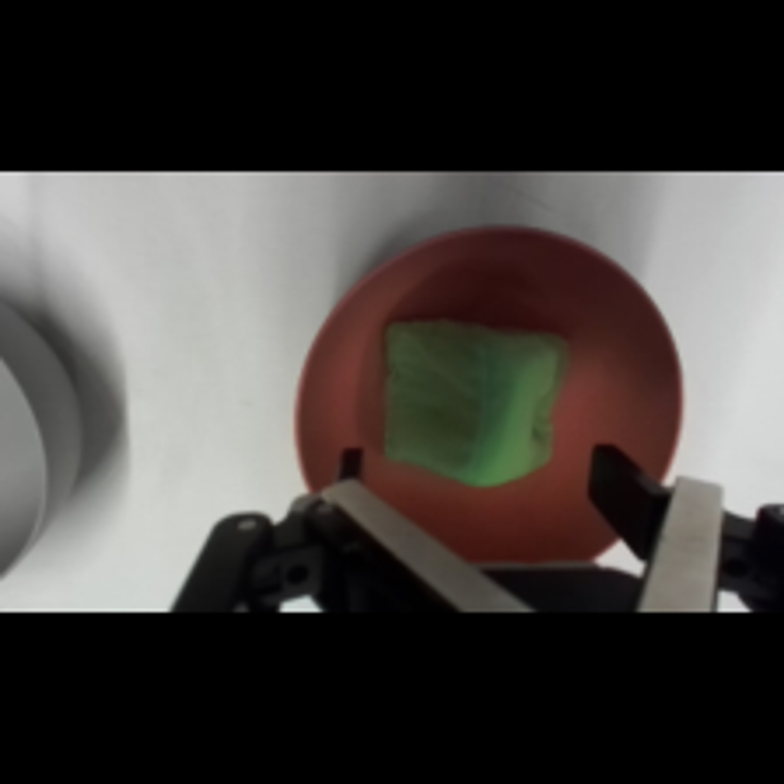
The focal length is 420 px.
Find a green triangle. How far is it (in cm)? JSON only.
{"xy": [470, 400], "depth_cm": 21.1}
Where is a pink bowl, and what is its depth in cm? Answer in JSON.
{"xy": [621, 341], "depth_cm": 20.4}
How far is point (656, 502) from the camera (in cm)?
11.4
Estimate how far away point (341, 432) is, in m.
0.222
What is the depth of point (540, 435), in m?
0.230
